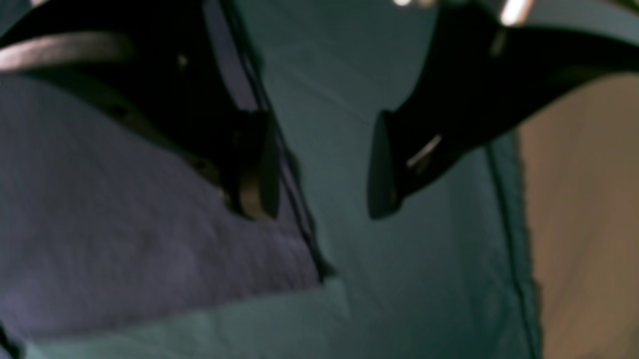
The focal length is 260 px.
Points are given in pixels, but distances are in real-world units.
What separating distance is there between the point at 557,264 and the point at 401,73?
0.244 m

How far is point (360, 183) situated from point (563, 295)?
24.2 centimetres

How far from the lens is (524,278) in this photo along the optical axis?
0.261 m

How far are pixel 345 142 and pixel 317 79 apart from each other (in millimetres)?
58

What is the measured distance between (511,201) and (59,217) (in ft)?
1.324

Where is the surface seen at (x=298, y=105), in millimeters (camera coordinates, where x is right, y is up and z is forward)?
(-18, 63, 218)

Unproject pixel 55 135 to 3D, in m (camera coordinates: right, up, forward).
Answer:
(-0.213, 0.035, 0.215)

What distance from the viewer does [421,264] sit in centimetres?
26.0

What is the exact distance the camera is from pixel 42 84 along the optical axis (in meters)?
0.206

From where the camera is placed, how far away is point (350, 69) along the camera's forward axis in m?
0.212

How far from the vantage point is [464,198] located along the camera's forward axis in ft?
0.798

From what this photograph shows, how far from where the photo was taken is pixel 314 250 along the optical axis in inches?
9.78

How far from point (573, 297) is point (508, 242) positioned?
0.106 meters

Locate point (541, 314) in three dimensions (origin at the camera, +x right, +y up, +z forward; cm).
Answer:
(22.7, -14.0, 27.2)

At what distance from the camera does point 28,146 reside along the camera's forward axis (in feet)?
0.710

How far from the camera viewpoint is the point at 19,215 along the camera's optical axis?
233mm

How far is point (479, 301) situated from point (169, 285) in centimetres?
30.4

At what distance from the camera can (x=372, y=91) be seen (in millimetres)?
217
